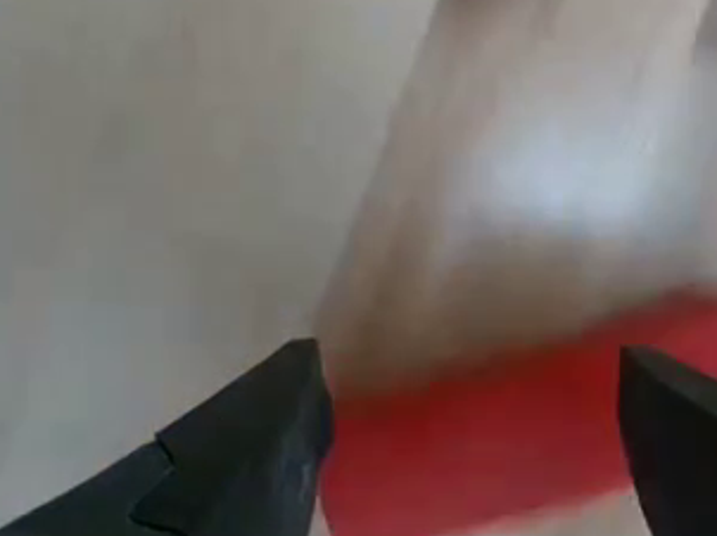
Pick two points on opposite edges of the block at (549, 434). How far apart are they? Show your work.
Actual size ≈ 2.7 cm
Edges: (524, 351), (572, 508)
Apparent size = √((572 − 524)² + (508 − 351)²) = 164 px
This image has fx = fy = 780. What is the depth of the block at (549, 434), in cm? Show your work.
Distance = focal length × actual size ÷ apparent size = 780 × 2.7 ÷ 164 = 12.8 cm
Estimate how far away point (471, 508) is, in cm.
12.9
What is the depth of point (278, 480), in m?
0.08
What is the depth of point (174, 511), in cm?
6.2
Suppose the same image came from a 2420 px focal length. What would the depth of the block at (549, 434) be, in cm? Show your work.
Distance = focal length × actual size ÷ apparent size = 2420 × 2.7 ÷ 164 = 39.8 cm
